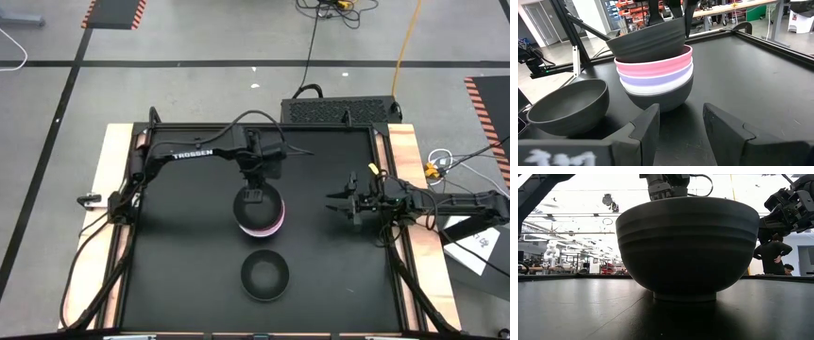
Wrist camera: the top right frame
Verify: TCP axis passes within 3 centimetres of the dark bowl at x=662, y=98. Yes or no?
No.
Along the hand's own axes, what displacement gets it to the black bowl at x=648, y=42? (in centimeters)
It needs 4.0 centimetres to the left, 3.6 centimetres up and 13.6 centimetres forward.
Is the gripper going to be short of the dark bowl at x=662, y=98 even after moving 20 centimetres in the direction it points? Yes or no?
No.
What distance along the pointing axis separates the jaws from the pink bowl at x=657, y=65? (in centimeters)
12.8 centimetres ahead.
